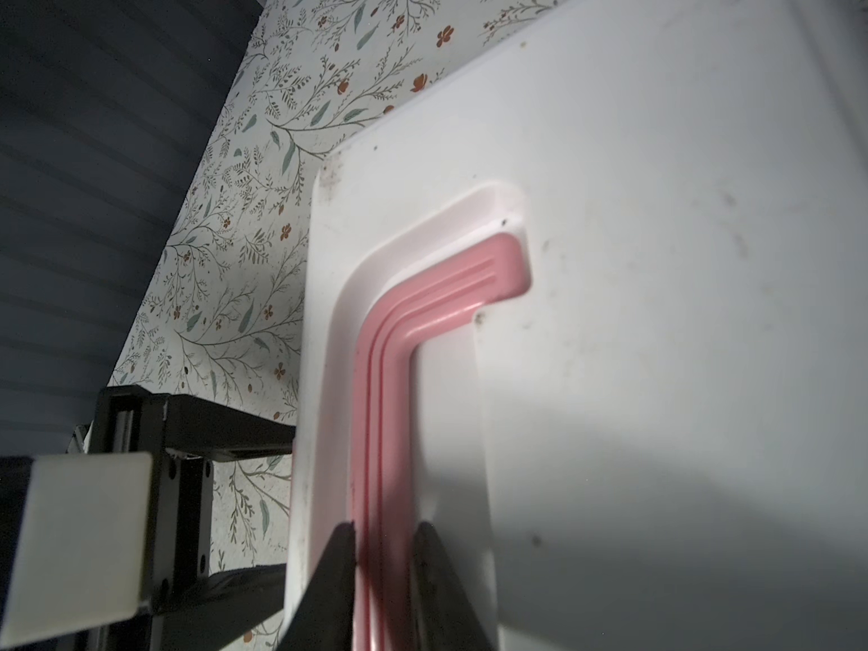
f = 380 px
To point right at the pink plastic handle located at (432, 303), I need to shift 1.4 centimeters right and 4.7 centimeters up.
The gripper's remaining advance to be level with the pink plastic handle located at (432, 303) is 3.3 centimeters.
